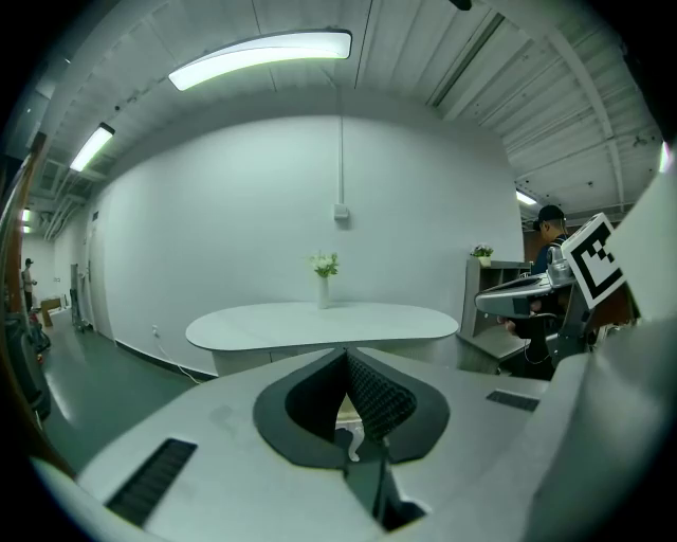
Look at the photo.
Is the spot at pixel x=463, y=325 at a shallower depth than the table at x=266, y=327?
no
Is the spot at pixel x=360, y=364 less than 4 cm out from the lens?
no
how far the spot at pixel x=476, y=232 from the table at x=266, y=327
around 1561 mm
